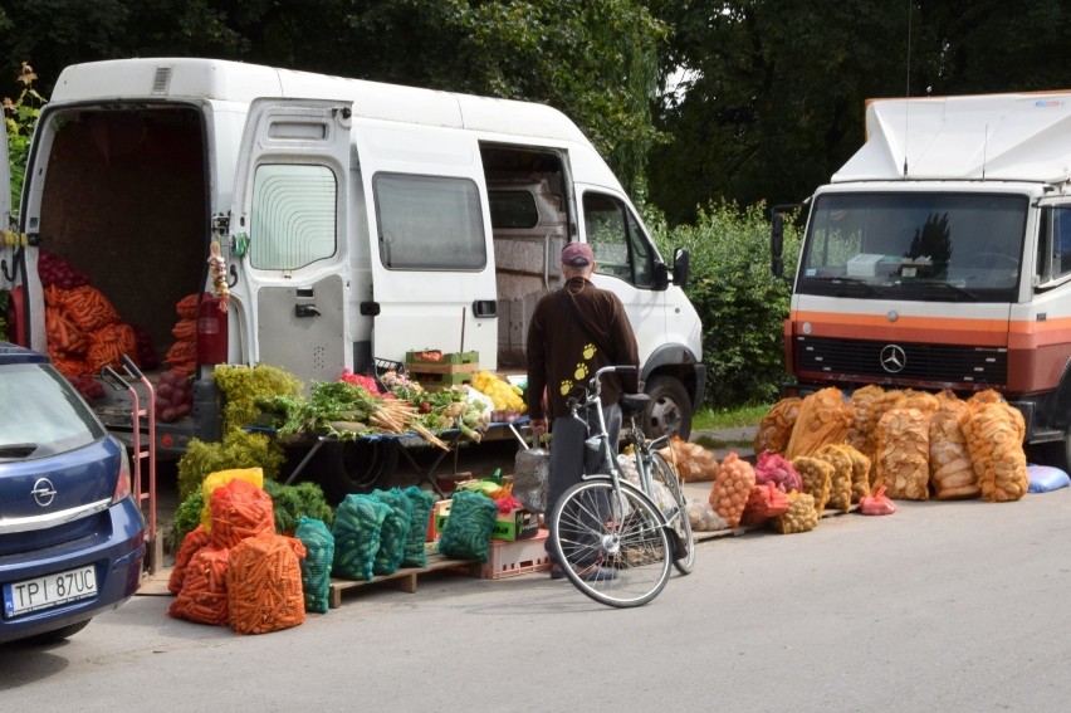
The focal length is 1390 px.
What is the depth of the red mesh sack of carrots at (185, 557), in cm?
776.2
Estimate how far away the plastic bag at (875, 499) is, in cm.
1085.2
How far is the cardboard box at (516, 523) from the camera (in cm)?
853.9
